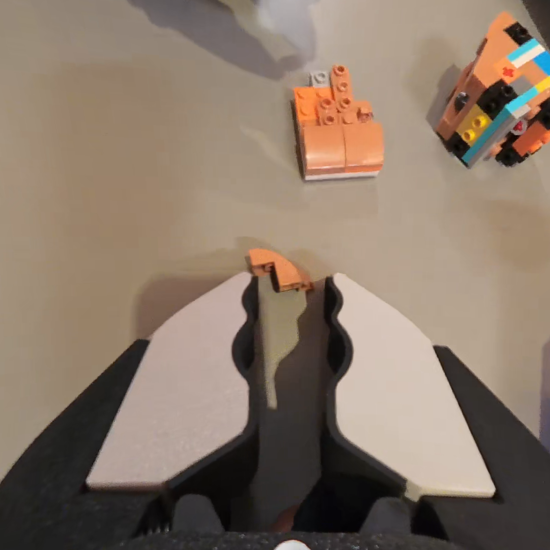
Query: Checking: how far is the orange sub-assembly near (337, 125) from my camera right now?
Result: About 0.159 m
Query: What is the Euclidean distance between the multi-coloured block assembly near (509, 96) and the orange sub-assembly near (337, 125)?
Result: About 0.064 m
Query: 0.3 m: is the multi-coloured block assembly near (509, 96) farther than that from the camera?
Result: No
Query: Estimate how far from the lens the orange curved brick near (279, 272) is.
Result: About 0.141 m
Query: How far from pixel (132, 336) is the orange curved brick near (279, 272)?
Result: About 0.061 m
